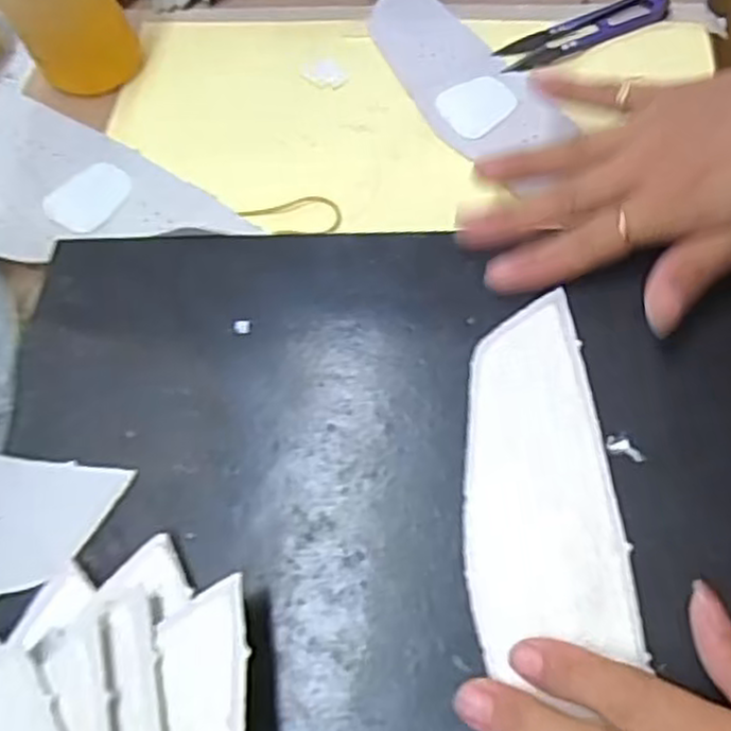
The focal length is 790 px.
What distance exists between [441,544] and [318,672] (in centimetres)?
5.7

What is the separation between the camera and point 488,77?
396 mm

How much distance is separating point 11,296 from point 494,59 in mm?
259

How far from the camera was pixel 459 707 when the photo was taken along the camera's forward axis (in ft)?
0.906

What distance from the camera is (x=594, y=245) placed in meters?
0.310

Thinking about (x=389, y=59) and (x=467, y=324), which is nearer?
(x=467, y=324)

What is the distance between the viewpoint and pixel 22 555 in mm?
322

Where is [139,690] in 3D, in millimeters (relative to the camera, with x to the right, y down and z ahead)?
(-65, 97, 277)

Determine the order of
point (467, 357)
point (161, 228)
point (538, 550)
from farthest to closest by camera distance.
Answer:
point (161, 228) → point (467, 357) → point (538, 550)

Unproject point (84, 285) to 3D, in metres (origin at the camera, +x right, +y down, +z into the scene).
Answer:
(-0.116, -0.037, 0.364)

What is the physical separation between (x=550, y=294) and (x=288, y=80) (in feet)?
0.644

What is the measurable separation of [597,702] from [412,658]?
67 mm

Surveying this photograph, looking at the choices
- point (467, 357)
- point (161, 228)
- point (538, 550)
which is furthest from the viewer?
point (161, 228)

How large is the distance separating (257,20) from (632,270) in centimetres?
26.0

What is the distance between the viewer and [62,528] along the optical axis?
0.325 meters

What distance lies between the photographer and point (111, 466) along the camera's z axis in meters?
0.330

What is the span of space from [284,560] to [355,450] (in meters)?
0.046

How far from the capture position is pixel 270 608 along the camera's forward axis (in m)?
0.304

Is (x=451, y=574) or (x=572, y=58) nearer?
(x=451, y=574)

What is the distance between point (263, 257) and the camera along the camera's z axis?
356mm

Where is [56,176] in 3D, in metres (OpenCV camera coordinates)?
(-0.148, -0.097, 0.416)

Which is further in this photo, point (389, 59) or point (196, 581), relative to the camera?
point (389, 59)

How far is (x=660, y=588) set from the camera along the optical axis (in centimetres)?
28.1
